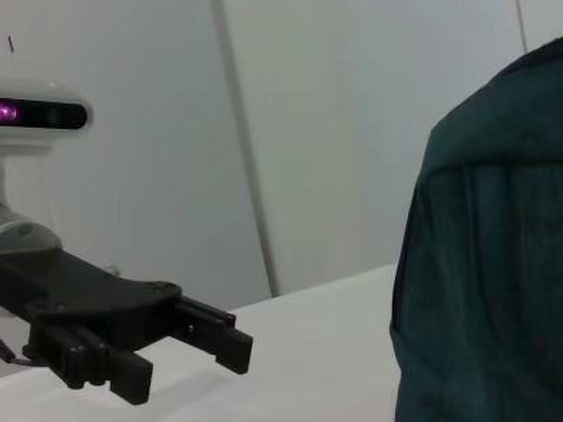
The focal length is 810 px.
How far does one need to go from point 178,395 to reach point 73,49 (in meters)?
0.988

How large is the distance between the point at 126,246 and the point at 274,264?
28.1 cm

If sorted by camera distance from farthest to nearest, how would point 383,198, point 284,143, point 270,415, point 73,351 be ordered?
point 284,143
point 383,198
point 270,415
point 73,351

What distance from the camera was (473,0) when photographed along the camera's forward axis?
79.0 cm

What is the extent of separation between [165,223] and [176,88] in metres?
0.256

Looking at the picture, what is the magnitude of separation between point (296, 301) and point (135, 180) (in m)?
0.766

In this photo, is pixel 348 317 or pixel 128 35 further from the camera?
pixel 128 35

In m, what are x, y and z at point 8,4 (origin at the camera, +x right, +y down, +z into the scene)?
(-0.476, -0.361, 1.427)

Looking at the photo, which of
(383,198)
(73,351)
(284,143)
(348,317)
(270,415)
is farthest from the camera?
(284,143)

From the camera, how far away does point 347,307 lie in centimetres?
77.0

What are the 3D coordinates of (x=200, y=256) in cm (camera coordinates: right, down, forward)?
(-15.4, 8.6, 156.0)

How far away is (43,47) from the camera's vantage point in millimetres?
1449

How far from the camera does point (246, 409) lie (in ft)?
1.845

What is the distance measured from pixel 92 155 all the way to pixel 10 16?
0.910ft

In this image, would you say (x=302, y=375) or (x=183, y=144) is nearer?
(x=302, y=375)

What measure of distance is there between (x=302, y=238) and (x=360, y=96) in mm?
365

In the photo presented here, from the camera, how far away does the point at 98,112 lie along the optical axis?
148.3cm

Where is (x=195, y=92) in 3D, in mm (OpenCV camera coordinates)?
(-160, -222, 1509)

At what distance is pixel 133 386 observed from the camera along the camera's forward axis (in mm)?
381

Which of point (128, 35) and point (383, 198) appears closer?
point (383, 198)

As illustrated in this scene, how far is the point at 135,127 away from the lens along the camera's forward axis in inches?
59.01

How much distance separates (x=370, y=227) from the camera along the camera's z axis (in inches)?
43.66

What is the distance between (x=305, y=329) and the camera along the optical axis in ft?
2.359
